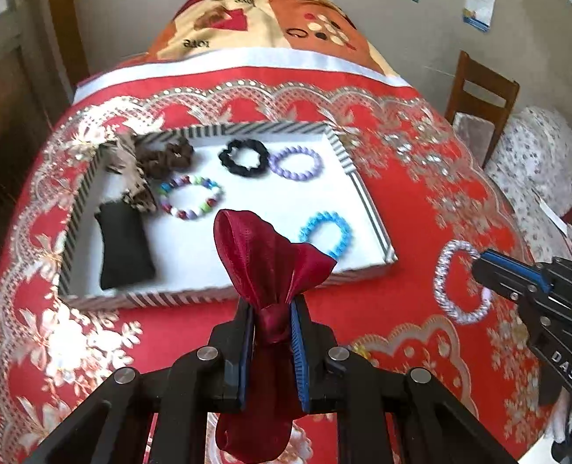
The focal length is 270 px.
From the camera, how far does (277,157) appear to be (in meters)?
0.35

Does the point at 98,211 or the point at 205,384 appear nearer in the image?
the point at 205,384

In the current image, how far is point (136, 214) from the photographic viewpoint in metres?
0.25

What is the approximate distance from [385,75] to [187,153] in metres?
0.50

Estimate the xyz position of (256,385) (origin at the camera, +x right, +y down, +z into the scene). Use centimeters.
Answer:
(-1.1, 6.0, 9.3)

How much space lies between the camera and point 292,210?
0.31 m

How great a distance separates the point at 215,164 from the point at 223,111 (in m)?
0.12

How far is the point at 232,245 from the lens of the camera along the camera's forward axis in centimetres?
10.8

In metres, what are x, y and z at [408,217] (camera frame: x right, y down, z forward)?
(0.162, -0.020, 0.333)

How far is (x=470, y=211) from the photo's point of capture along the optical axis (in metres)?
0.36

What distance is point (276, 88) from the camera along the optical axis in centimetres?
41.5

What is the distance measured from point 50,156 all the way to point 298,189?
0.41 metres

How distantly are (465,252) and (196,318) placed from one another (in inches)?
13.61

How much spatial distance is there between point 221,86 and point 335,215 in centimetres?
29.2

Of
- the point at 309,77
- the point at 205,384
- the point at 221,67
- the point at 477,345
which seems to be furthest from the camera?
the point at 309,77

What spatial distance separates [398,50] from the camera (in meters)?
0.71

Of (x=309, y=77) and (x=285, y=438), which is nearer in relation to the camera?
(x=285, y=438)

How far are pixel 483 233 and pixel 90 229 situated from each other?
1.781 ft

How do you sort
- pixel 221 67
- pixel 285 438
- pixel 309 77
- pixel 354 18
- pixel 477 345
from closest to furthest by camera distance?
pixel 285 438
pixel 477 345
pixel 221 67
pixel 309 77
pixel 354 18

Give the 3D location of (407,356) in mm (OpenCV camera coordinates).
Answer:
(123, 122, 230)

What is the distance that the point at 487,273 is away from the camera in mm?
142

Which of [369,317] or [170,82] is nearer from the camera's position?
[369,317]

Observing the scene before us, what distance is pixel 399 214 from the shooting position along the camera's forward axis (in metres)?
0.33
